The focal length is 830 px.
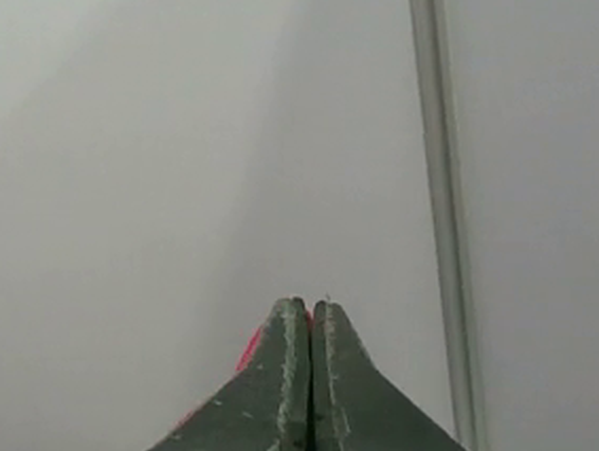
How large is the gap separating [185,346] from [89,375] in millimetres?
107

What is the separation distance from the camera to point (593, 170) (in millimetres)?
592

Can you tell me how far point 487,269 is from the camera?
0.850m

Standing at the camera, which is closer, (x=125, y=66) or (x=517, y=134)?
(x=517, y=134)

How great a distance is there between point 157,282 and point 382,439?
0.815m

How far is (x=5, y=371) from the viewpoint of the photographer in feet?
2.915

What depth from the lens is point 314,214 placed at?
889mm

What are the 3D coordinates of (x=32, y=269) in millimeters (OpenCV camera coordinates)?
(-273, 45, 856)

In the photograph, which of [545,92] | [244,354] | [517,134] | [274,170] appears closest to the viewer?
[545,92]

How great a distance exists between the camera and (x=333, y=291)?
924mm

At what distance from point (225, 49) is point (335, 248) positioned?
0.805 feet

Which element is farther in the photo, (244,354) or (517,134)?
(244,354)

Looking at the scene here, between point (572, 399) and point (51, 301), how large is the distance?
1.718 ft

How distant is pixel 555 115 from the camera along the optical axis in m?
0.628

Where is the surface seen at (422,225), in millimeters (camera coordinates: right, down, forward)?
(136, 0, 915)

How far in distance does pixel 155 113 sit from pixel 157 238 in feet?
0.433

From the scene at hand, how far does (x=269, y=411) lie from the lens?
0.310ft

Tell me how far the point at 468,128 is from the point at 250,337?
1.094ft

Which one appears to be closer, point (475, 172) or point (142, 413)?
point (475, 172)

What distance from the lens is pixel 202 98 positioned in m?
0.827

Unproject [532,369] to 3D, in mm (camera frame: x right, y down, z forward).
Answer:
(225, 139, 798)

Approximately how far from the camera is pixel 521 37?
65.6 cm

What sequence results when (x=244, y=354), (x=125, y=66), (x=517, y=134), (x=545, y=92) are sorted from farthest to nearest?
(x=244, y=354) → (x=125, y=66) → (x=517, y=134) → (x=545, y=92)
